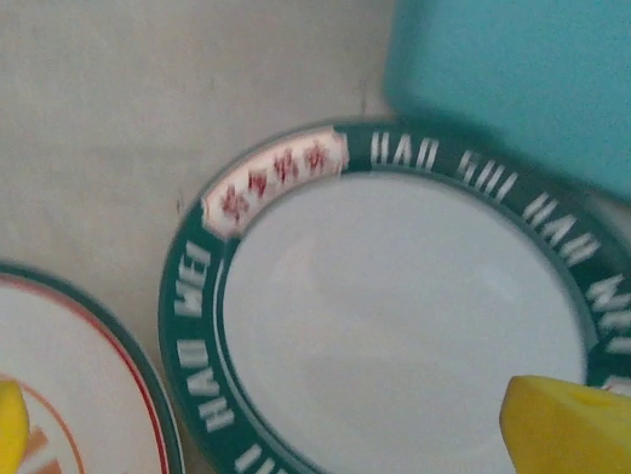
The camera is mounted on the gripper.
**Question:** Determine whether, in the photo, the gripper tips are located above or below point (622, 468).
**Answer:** Above

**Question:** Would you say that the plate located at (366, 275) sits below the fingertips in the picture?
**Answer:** No

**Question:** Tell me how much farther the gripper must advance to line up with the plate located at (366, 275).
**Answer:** ~9.7 centimetres

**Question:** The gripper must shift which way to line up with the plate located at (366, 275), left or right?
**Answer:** Right

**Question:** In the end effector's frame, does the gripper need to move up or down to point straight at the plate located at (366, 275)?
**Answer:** Down

